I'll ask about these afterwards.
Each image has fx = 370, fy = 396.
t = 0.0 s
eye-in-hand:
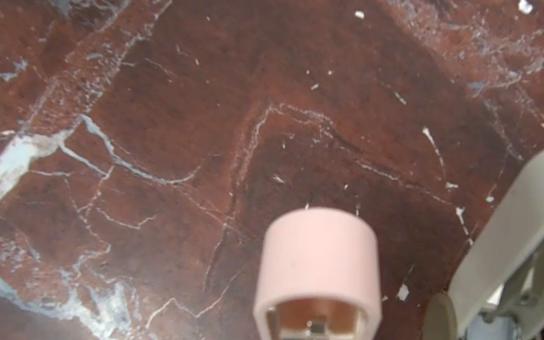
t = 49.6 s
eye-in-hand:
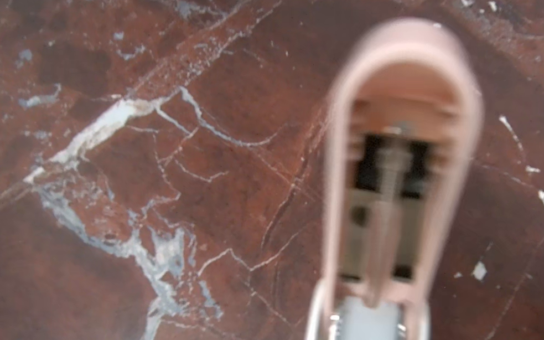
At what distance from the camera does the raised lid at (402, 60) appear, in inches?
2.0 inches, roughly.
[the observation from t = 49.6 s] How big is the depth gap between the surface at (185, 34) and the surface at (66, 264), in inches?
Estimated 1.7 inches.
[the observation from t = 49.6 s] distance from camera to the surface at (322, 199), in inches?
Somewhere near 4.9 inches.
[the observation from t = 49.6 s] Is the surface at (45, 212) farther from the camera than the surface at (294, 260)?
Yes
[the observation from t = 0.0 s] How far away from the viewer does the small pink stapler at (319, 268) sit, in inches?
Somewhere near 2.3 inches.
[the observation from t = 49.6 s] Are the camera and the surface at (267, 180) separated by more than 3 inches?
Yes
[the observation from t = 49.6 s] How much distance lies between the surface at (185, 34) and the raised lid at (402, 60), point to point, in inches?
Estimated: 5.5 inches.
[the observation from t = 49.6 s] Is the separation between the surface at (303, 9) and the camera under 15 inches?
Yes
